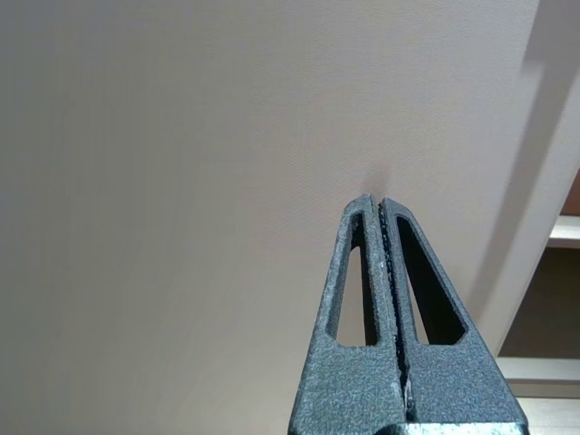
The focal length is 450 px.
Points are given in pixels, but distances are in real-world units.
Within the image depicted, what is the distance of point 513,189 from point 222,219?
323 mm

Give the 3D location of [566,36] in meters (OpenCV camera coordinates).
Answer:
(0.247, -0.163, 0.381)

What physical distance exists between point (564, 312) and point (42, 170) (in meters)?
0.998

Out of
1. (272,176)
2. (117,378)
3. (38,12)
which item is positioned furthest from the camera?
(117,378)

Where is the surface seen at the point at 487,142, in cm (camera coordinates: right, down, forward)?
(20.1, -7.6, 44.3)

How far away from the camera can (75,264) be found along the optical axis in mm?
556

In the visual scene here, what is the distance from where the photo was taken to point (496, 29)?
38.3 cm

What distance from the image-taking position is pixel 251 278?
1.833 feet

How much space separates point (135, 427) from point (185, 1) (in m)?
0.675

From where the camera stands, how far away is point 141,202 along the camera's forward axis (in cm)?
50.1

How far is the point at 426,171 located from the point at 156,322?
39.7 centimetres

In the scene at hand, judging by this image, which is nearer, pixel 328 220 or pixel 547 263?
pixel 328 220

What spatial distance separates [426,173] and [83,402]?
63.5 cm

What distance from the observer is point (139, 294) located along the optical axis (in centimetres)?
58.0

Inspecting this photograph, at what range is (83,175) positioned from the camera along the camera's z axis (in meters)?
0.484

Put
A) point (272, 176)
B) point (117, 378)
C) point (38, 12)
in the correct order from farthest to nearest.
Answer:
point (117, 378) → point (272, 176) → point (38, 12)

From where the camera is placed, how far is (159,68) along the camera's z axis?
0.417 meters

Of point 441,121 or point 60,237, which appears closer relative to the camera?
point 441,121

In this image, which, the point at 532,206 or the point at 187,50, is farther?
the point at 532,206

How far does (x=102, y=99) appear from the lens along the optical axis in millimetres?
437

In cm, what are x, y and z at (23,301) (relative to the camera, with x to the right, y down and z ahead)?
(-33.3, 10.7, 59.5)

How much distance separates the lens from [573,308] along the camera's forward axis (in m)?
0.938

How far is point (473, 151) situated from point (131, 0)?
344 mm
